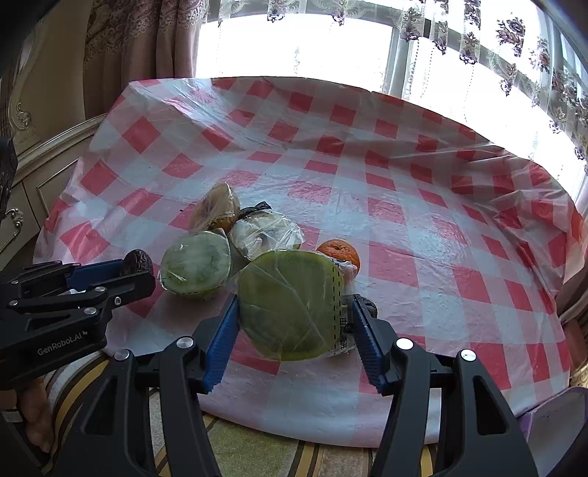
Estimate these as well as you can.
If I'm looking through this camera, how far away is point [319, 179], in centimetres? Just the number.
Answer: 35.6
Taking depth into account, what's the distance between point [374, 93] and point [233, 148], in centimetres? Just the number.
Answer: 37.9
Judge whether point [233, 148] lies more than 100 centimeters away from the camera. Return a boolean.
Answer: false
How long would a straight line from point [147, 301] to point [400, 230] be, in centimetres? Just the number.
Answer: 29.2
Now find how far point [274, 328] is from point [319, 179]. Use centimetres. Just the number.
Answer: 29.3
